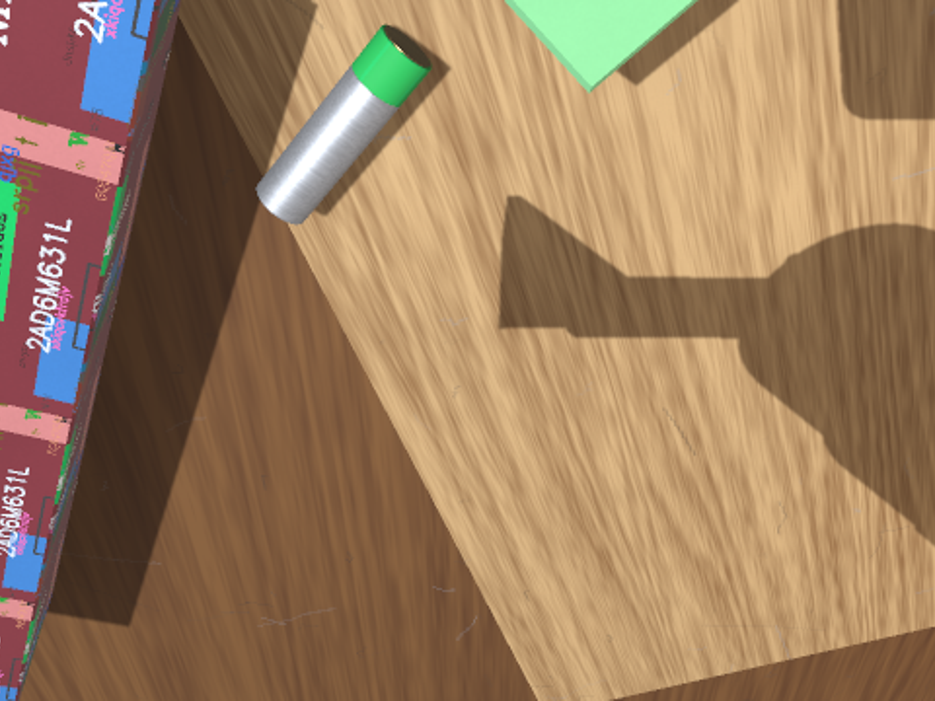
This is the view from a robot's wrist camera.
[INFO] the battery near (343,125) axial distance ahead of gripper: 0.13 m
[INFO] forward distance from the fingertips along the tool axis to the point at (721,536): 0.14 m
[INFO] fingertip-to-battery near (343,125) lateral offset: left: 0.02 m
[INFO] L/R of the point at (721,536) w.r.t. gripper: right
